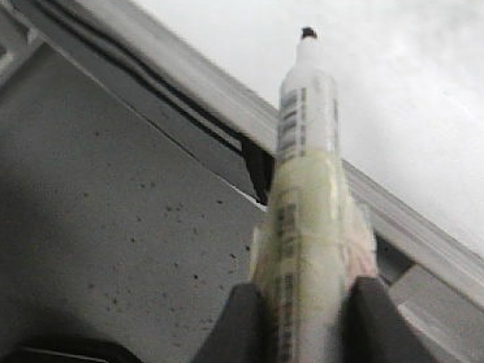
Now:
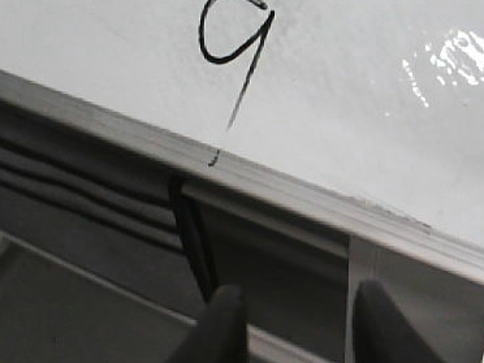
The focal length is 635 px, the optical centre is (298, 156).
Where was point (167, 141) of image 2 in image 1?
[251, 98]
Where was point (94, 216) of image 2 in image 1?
[148, 81]
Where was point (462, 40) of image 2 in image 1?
out of view
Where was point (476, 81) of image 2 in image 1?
out of view
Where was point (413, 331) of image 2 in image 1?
on the gripper
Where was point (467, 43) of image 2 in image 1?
out of view
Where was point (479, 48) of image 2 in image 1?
out of view
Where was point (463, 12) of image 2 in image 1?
out of view
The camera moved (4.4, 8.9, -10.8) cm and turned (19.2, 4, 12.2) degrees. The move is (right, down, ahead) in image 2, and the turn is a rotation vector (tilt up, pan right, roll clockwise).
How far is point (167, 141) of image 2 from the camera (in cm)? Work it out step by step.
In image 1: (251, 98)
Lens distortion: small
Without the rotation = (251, 98) rotated by (-19.2, -4, -12.2) degrees = (216, 330)
Shift in y = 330 - 141 = 189 px
Pixels from centre = 330 - 156 = 174 px
Depth = (focal length × move down - pixels from centre × move ahead) / shift = (635 × 8.9 - 174 × (-10.8)) / 189 = (5651.5 - (-1879.2)) / 189 = 7530.7 / 189 = 39.8 cm
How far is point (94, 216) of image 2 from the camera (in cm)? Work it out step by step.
In image 1: (148, 81)
Lens distortion: small
Without the rotation = (148, 81) rotated by (-19.2, -4, -12.2) degrees = (106, 336)
Shift in y = 336 - 216 = 120 px
Pixels from centre = 336 - 156 = 180 px
Depth = (focal length × move down - pixels from centre × move ahead) / shift = (635 × 8.9 - 180 × (-10.8)) / 120 = (5651.5 - (-1944)) / 120 = 7595.5 / 120 = 63.3 cm
